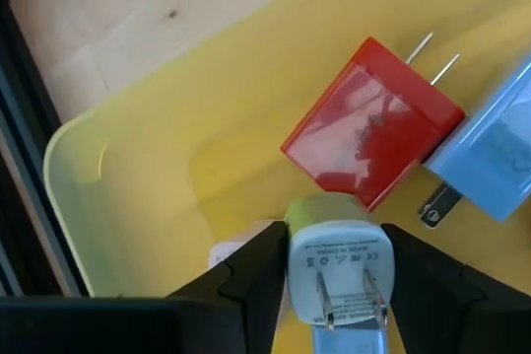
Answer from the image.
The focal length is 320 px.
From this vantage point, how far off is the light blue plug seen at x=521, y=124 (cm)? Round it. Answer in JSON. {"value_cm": 9}
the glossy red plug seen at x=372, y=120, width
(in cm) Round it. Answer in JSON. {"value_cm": 5}
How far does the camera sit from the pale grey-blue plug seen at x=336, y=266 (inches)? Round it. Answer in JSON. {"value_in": 3}
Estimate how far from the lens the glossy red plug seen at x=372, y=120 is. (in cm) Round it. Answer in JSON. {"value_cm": 12}
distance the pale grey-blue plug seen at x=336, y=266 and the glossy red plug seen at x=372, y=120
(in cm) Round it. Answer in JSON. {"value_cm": 6}
